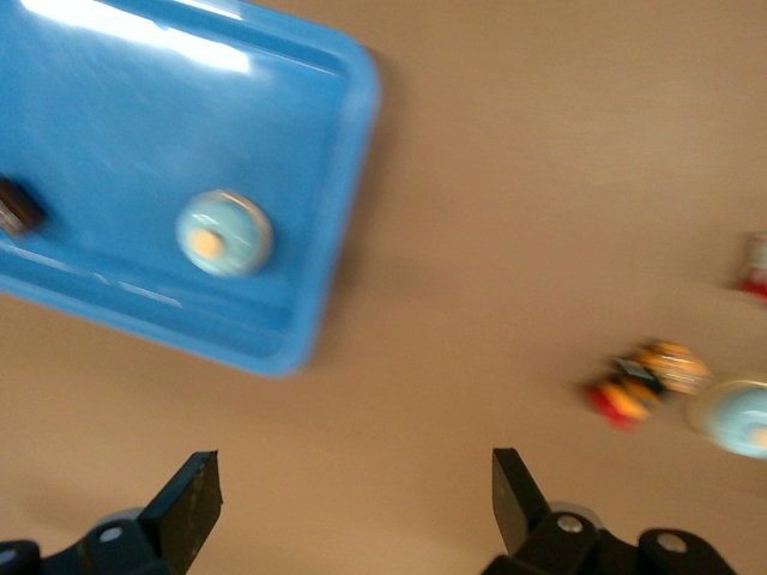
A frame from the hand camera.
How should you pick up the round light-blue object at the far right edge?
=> Grip it gently by its sides
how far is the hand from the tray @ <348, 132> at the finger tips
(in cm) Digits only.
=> 22.4
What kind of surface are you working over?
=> You are working over a plain, smooth tan surface.
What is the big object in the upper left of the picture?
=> A blue tray
